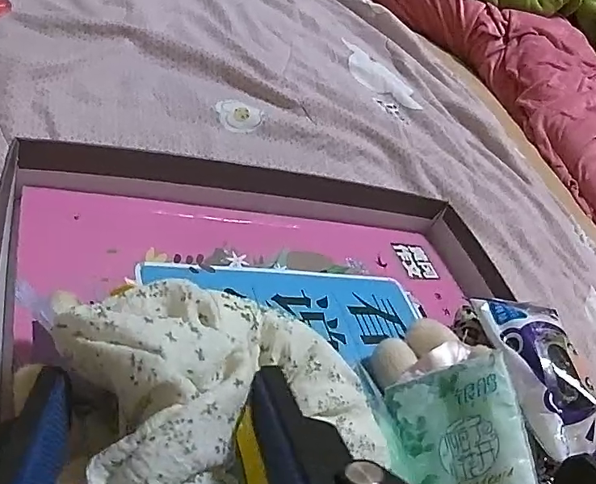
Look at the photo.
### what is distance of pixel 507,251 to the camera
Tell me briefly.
16.1 inches from the camera.

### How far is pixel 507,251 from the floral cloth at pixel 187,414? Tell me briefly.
Best guess: 14.8 inches.

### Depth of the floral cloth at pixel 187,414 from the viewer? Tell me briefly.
3.8 inches, roughly.

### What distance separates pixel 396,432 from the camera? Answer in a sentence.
Pixel 396,432 sits about 7.1 inches away.

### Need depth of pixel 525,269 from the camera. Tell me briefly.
Looks like 15.9 inches.

